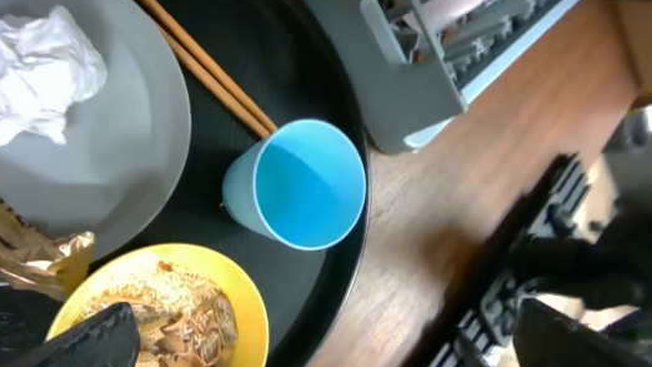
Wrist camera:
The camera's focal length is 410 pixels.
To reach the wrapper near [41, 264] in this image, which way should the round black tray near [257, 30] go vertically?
down
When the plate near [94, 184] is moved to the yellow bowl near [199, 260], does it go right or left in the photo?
right
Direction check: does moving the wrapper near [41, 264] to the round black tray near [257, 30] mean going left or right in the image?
right
